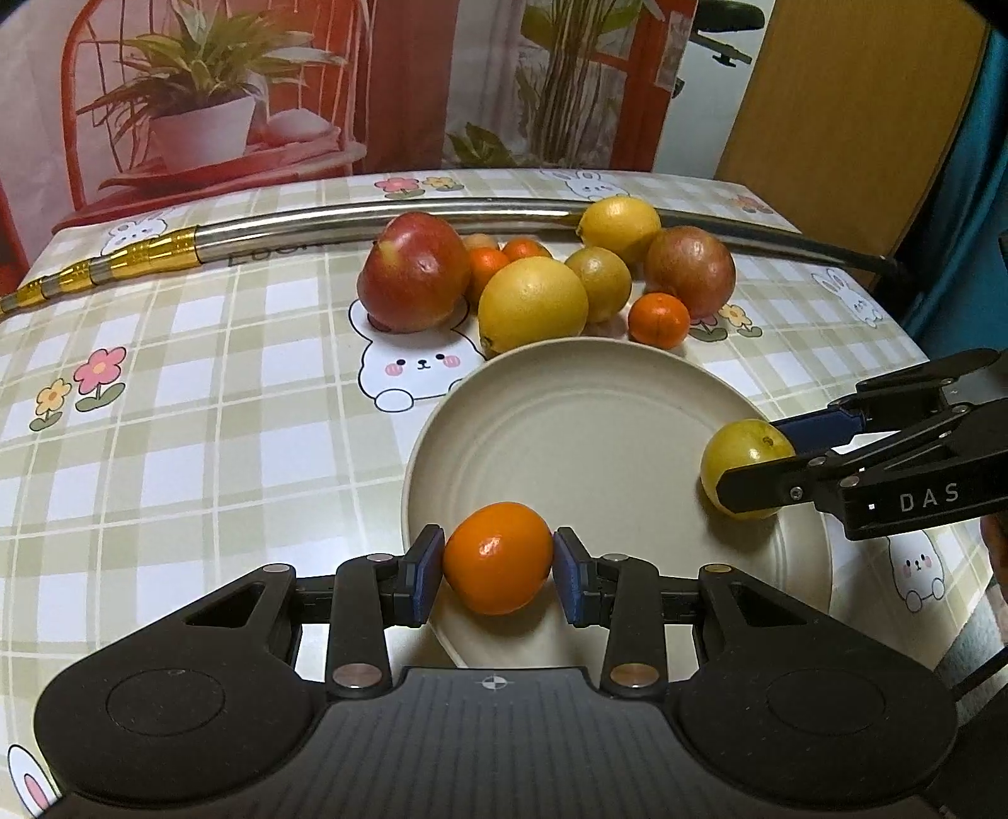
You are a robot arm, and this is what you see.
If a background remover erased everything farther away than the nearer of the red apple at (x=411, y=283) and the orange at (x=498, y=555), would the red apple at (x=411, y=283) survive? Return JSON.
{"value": "no"}

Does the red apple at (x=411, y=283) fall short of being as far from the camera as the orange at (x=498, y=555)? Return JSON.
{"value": "no"}

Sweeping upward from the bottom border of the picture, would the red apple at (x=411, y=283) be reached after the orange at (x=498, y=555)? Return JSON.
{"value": "yes"}

